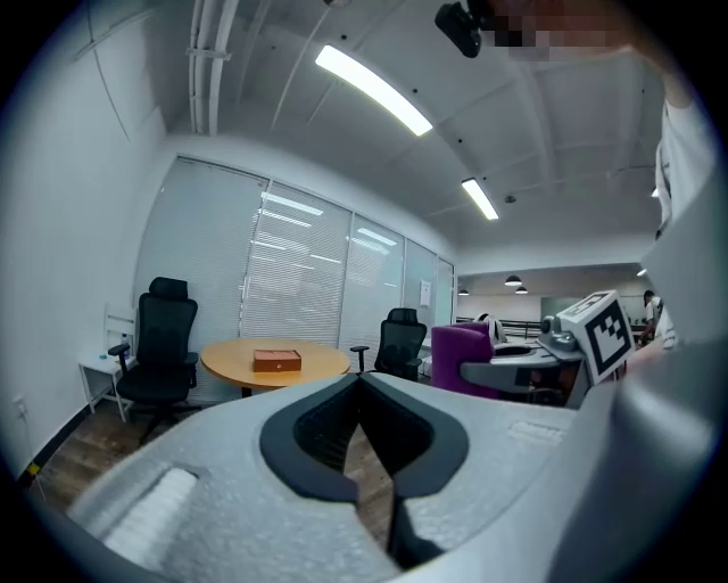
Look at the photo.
- Guess how far the spot at (341,322) is from the lens. Measure in m. Return JSON.
- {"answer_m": 2.15}
- How far off is the spot at (334,331) from whoever took this picture? Measure in m. Return JSON.
- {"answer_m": 2.09}
- The spot at (340,355) is how far from the camera? Measure in m. Return JSON.
- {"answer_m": 1.28}
